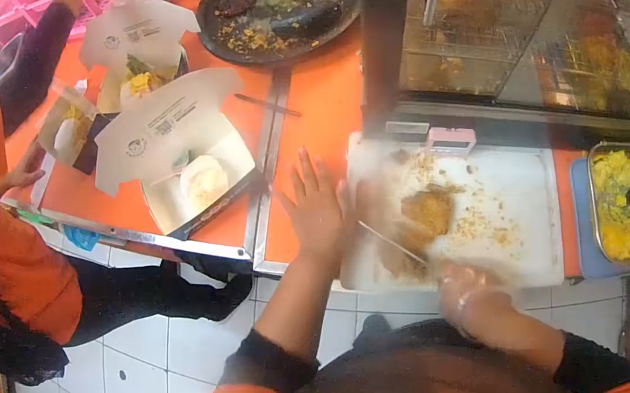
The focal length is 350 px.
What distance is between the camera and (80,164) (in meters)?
0.603

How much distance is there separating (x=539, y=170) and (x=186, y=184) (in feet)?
1.863

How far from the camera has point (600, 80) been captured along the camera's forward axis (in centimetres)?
48.6

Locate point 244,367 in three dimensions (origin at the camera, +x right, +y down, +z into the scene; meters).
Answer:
(-0.095, 0.214, 0.400)

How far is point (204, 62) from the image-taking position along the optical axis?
609mm

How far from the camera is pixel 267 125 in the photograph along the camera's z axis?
0.592 m

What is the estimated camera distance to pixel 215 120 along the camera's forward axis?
55.4 centimetres

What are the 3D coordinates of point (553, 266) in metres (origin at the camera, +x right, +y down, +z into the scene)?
(0.359, 0.122, 0.449)

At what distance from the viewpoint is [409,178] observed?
1.688 feet

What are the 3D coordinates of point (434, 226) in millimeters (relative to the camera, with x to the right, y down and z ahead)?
(173, 46, 495)

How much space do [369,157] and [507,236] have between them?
247 mm

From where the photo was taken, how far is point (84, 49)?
1.869ft

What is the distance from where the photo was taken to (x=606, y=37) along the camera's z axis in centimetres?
44.6

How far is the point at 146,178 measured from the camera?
52.8 centimetres
